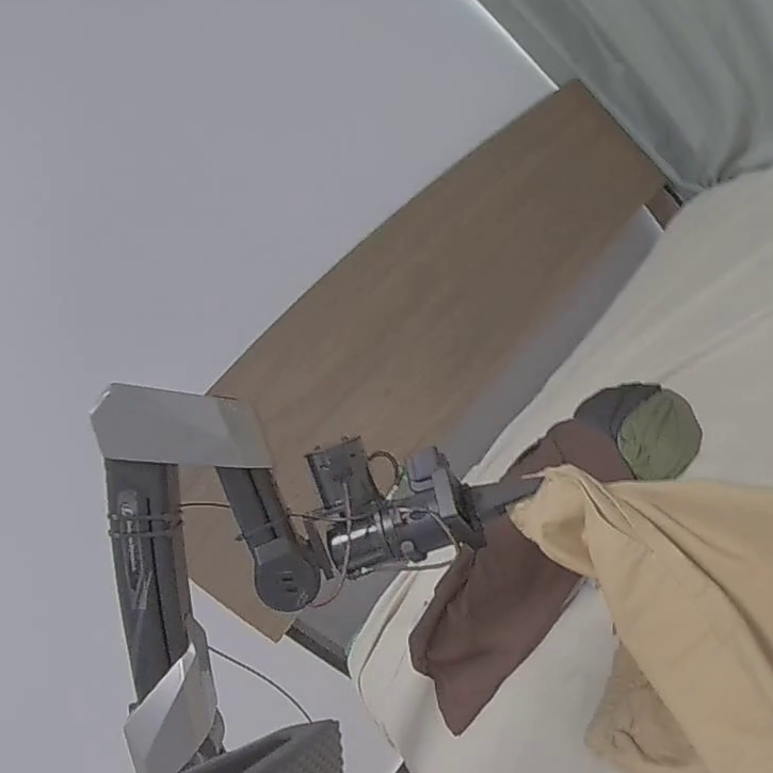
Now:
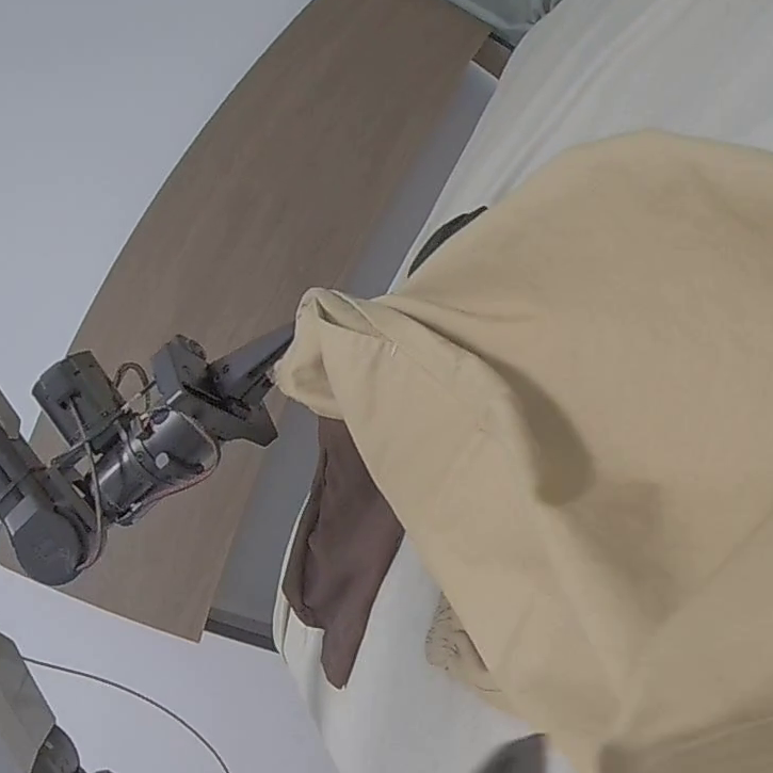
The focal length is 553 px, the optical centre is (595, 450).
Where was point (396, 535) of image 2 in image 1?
[540, 637]
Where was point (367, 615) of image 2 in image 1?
[497, 686]
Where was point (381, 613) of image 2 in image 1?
[518, 690]
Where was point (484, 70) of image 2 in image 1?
[652, 217]
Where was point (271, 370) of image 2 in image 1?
[512, 508]
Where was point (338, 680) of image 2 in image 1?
[456, 727]
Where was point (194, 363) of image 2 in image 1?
[455, 482]
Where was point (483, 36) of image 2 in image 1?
[658, 185]
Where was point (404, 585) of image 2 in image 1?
[552, 678]
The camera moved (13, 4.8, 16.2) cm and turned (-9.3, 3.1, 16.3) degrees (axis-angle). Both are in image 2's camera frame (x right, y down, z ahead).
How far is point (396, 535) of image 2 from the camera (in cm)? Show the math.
Same point in image 1: (540, 637)
Lens distortion: too large to triangulate
Depth ≈ 46.7 cm
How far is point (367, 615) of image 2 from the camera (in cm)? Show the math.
Same point in image 1: (497, 686)
Lens distortion: too large to triangulate
Depth ≈ 46.9 cm
